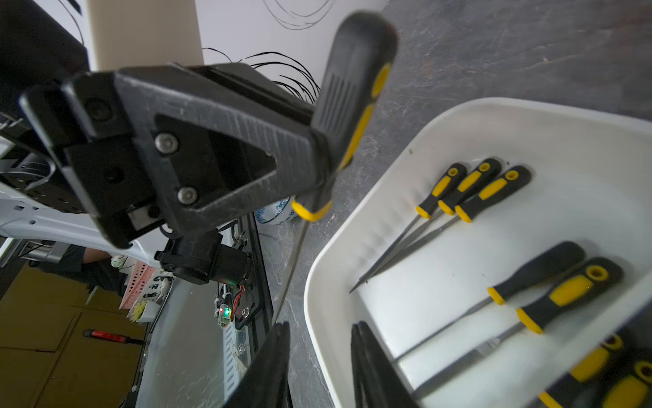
Straight-line distance, the surface at (193,199) to the surface at (131,168)? Round it. Use a full sentence. Answer: A straight line from the surface at (193,199) to the surface at (131,168) would be 1 inch long.
Checking: how far is the surface at (193,199) from my camera right now? Round it. Use a full sentence. Answer: Judging by eye, the surface at (193,199) is 4 inches from the camera.
Depth check: which is nearer the camera, the surface at (131,168) or the surface at (402,125)? Use a full sentence. Answer: In the comparison between the surface at (131,168) and the surface at (402,125), the closer to the camera is the surface at (131,168).
What's the straight distance from the surface at (402,125) over to the surface at (552,270)? Round it. Use a full sentence. Answer: From the surface at (402,125) to the surface at (552,270) it is 9 inches.
If I'm looking through this camera, how far away is the surface at (159,128)? Round it. Use a full sentence. Answer: From the lens, the surface at (159,128) is about 3 inches away.
Give me the range from the camera to the surface at (565,322). Round it. Use a full sentence. Answer: Relative to the camera, the surface at (565,322) sits at a depth of 6 inches.
What's nearer the camera in this picture, the surface at (367,212) or the surface at (552,270)? Use a full sentence. Answer: When the surface at (367,212) and the surface at (552,270) are compared by distance to the camera, the closer is the surface at (552,270).
